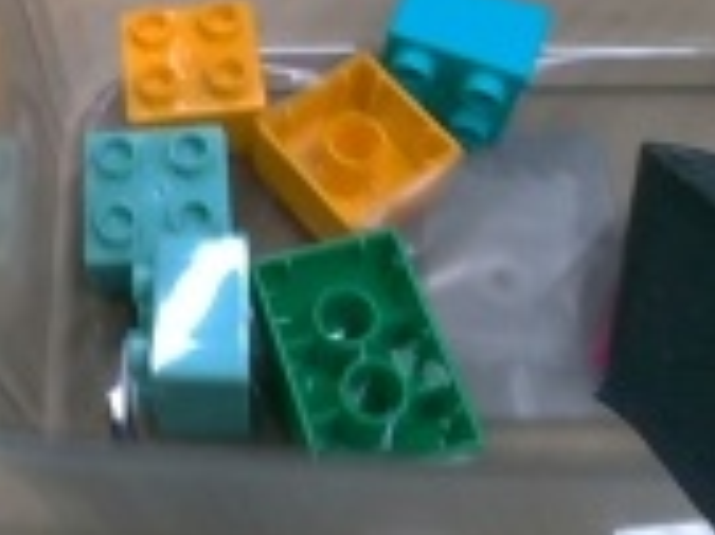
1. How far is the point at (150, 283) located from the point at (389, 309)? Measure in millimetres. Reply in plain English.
It comes to 49 mm.
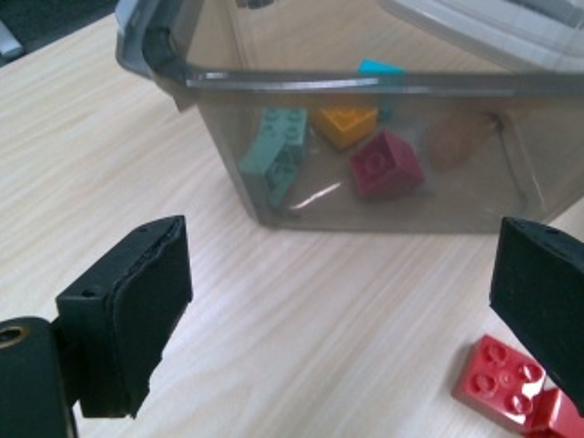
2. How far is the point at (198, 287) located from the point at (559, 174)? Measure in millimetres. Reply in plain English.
It comes to 201 mm.
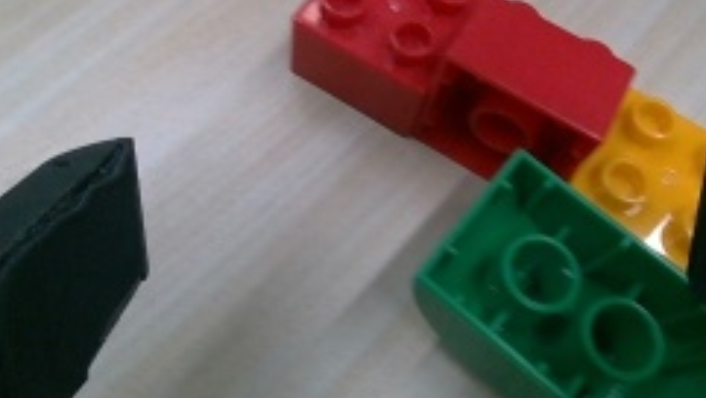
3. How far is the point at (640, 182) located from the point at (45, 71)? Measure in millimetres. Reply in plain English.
It comes to 126 mm.
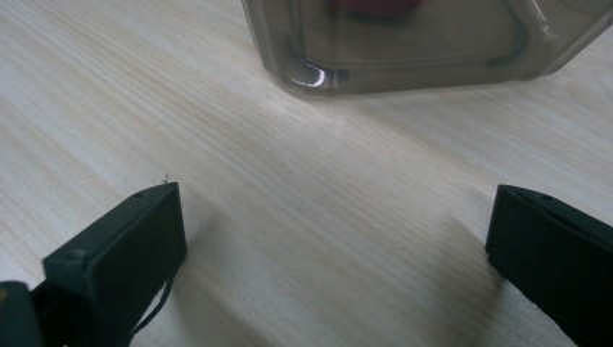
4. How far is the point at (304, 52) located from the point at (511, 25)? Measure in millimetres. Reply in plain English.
It comes to 94 mm.
